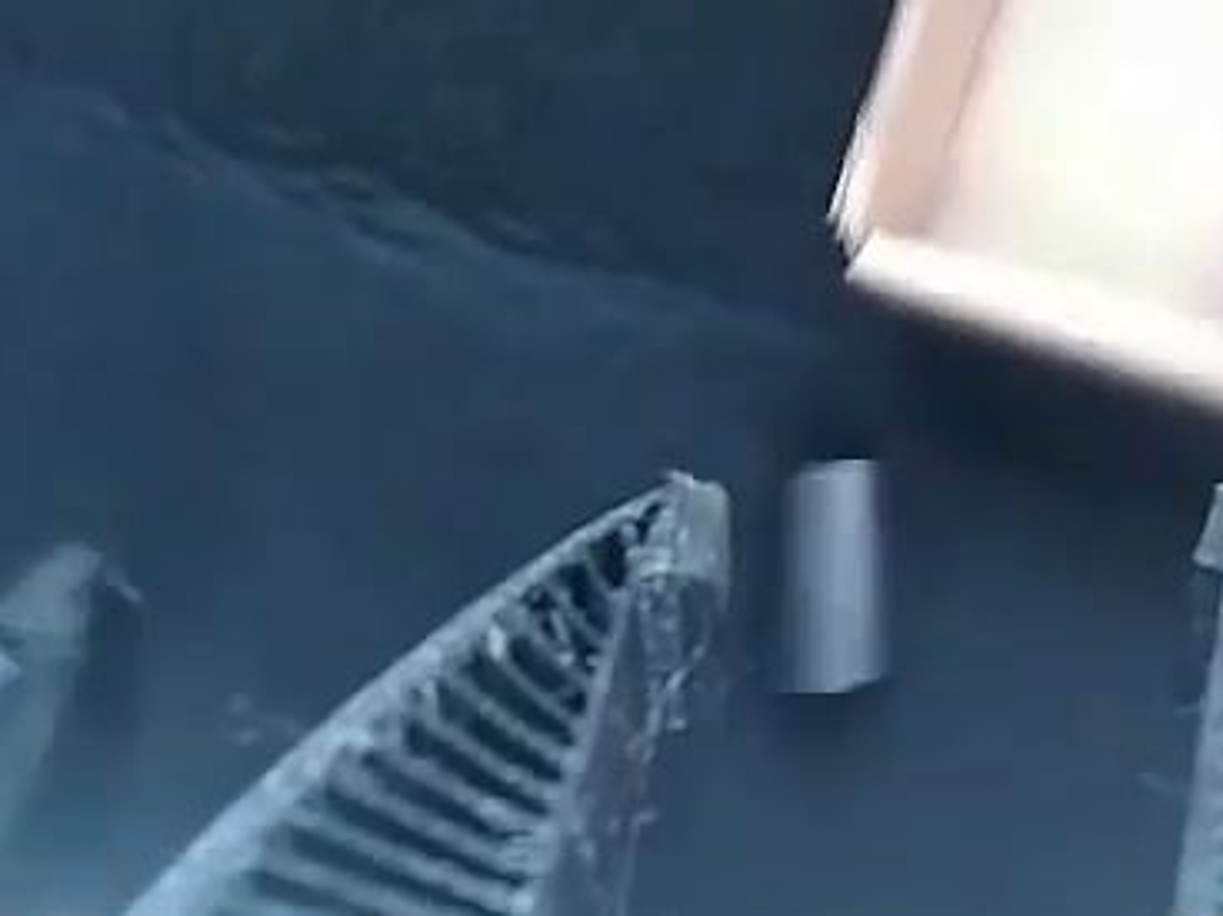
[request] More than 4 cm wide: is that true of the sleeve?
[reply] no
[request] How far does the cardboard box lie from the point of view of this shot? Answer in centimeters. Tell me briefly.
[reply] Somewhere near 24.1 cm.
[request] What is the direct line distance between the cardboard box @ x=941, y=18 and the sleeve @ x=834, y=577? Answer in centimeters. Tell me briefly.
[reply] Straight line: 9.2 cm.
